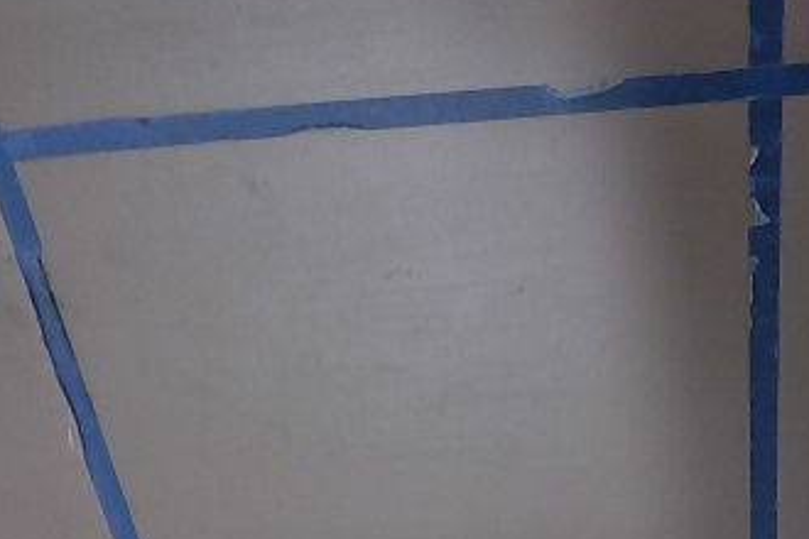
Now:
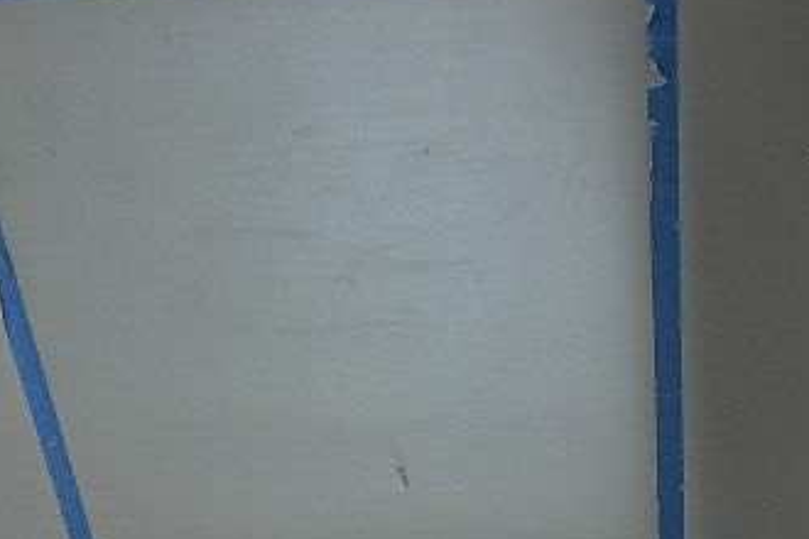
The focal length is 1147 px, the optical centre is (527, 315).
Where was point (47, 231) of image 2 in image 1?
[129, 373]
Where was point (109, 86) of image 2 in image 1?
[191, 236]
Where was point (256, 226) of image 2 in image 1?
[345, 364]
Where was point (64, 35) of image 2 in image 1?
[144, 189]
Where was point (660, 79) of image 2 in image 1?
[762, 217]
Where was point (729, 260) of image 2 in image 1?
out of view
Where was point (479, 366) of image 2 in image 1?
[572, 487]
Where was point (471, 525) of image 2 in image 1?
out of view
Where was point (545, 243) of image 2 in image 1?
[641, 373]
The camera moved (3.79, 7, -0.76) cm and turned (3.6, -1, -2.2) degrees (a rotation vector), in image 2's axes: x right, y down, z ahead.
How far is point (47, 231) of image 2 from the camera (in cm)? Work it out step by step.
Same point in image 1: (129, 373)
Lens distortion: small
With the camera's turn undone = (129, 373) rotated by (-3.6, 1, 2.2) degrees = (146, 430)
Parallax in y = 430 - 231 = 199 px
Pixels from centre = 430 - 315 = 115 px
Depth = (focal length * move down - pixels from centre * move ahead) / parallax = (1147 * 7 - 115 * (-0.76)) / 199 = (8029 - (-87.4)) / 199 = 8116.4 / 199 = 40.8 cm
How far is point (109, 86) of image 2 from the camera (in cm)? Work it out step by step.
Same point in image 1: (191, 236)
Lens distortion: small
With the camera's turn undone = (191, 236) rotated by (-3.6, 1, 2.2) degrees = (215, 296)
Parallax in y = 296 - 86 = 210 px
Pixels from centre = 296 - 315 = -19 px
Depth = (focal length * move down - pixels from centre * move ahead) / parallax = (1147 * 7 - (-19) * (-0.76)) / 210 = (8029 - 14.44) / 210 = 8014.56 / 210 = 38.2 cm
